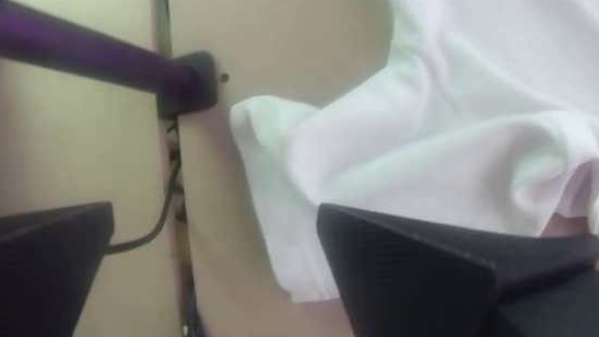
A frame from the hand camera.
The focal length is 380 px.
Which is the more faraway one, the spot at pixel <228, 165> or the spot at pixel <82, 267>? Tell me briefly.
The spot at pixel <228, 165>, I'd say.
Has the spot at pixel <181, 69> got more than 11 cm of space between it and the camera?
yes
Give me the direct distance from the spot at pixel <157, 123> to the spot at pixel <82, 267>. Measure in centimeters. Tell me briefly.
Somewhere around 22 cm.
